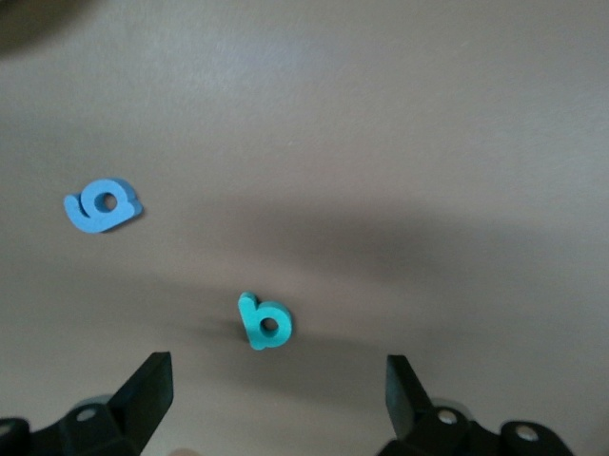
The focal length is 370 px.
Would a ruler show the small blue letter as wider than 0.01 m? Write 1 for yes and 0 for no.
1
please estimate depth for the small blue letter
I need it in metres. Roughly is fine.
0.19 m.
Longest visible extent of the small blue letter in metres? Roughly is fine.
0.03 m.
